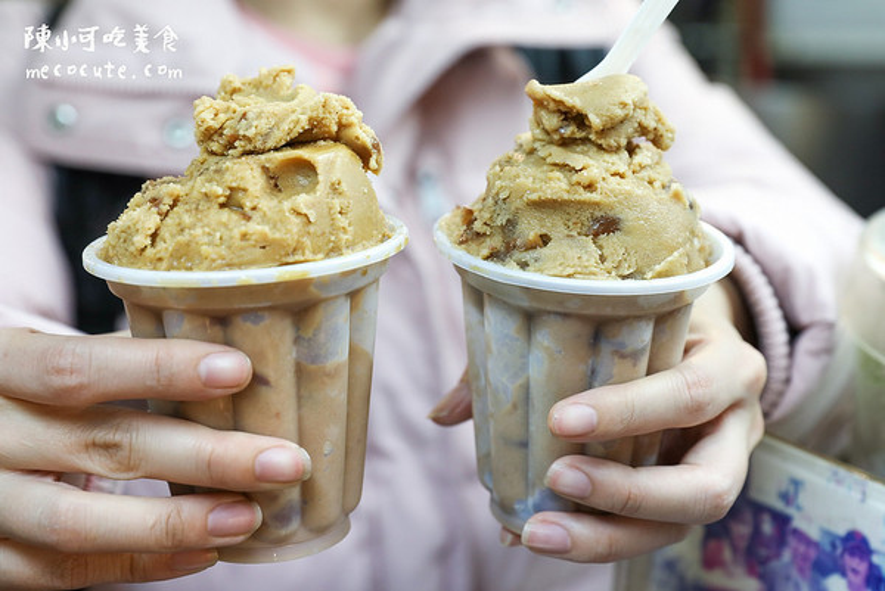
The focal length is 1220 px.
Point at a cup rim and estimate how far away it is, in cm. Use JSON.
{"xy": [245, 274], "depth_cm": 31.3}
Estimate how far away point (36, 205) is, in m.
0.46
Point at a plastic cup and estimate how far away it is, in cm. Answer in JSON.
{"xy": [286, 373], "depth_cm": 33.5}
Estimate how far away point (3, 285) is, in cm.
42.7
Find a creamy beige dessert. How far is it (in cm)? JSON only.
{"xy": [260, 183], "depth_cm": 33.6}
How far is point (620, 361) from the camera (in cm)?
34.4
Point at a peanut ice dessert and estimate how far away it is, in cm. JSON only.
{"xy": [573, 279], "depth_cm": 33.0}
